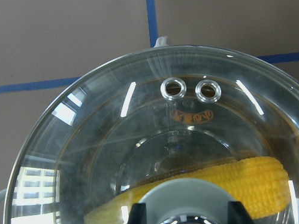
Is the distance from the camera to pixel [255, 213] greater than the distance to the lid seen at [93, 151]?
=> no
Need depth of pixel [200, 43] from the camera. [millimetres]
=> 323
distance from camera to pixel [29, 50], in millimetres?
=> 343
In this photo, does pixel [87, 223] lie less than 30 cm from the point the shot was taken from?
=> yes
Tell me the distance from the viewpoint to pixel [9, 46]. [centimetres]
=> 34.5
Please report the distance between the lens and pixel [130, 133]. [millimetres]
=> 274
